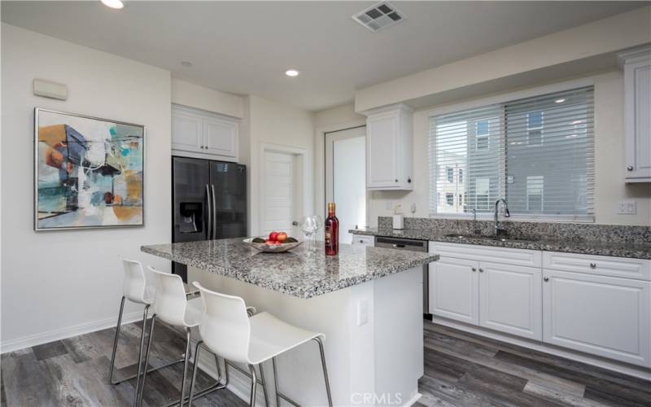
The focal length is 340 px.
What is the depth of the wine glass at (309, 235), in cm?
206.4
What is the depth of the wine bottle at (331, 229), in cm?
191.5
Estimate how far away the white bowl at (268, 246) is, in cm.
205.5
